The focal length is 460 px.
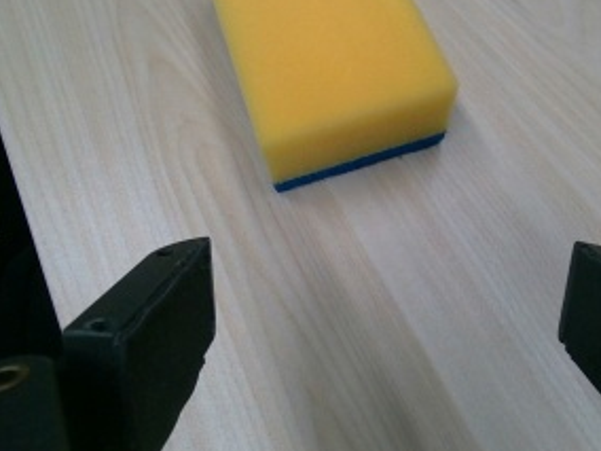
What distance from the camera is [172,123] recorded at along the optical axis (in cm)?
19.4

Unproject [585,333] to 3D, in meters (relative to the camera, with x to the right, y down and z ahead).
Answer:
(0.054, 0.021, 0.082)

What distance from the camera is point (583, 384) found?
0.142m

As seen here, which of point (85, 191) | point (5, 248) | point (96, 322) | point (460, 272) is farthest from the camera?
point (5, 248)

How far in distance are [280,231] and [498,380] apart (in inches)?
3.58

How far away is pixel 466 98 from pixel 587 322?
0.126 metres

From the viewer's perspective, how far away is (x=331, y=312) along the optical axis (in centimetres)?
15.9

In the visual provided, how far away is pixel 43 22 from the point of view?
222 millimetres

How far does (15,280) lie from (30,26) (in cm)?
14.9

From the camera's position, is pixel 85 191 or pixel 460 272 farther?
pixel 85 191

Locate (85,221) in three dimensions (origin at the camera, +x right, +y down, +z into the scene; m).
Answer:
(-0.081, -0.002, 0.182)

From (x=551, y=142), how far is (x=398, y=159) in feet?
0.200

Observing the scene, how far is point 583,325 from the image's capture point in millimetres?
83

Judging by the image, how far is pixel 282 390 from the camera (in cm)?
15.2

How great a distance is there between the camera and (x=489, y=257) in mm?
160

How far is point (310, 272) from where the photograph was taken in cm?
16.5

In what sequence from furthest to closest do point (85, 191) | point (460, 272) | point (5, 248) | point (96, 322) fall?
point (5, 248)
point (85, 191)
point (460, 272)
point (96, 322)

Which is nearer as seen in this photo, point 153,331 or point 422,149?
point 153,331

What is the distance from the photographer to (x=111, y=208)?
183 mm

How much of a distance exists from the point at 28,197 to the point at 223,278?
3.37 inches

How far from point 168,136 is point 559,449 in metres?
0.180

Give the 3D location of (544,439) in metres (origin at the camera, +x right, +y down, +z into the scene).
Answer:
(0.077, 0.068, 0.137)
